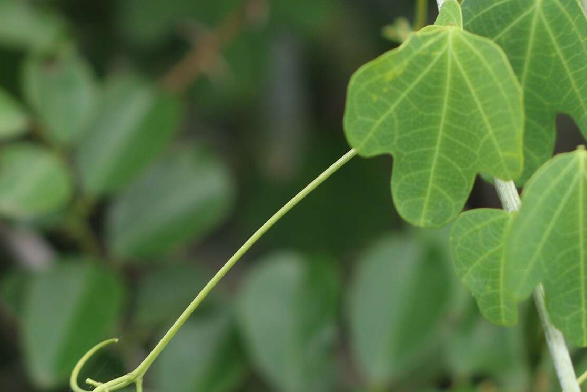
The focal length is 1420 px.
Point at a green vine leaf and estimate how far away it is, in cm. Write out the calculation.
Position in the image: (438, 117)
Endpoints: (432, 225), (446, 3)
Apparent size = sqrt((446 - 432)**2 + (225 - 3)**2) = 222 px
Real size ~ 6.5 cm
Depth = focal length * real size / apparent size = 1420 * 6.5 / 222 = 41.6 cm
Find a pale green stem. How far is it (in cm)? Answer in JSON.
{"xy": [213, 284], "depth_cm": 42.6}
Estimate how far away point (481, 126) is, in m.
0.412
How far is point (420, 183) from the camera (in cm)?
42.4
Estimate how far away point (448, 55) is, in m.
0.412
